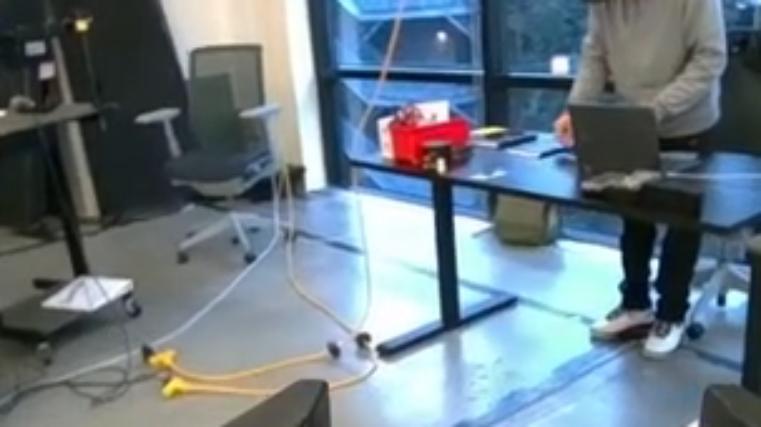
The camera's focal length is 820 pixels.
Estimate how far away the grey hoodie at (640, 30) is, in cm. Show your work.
Real size ≈ 45.7 cm
Edges: (589, 19), (724, 49)
Apparent size = √((724 - 589)² + (49 - 19)²) = 138 px
Depth = focal length × real size / apparent size = 820 × 45.7 / 138 = 271.6 cm
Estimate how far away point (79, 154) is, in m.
4.703
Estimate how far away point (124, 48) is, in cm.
460.1
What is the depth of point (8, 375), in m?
3.207
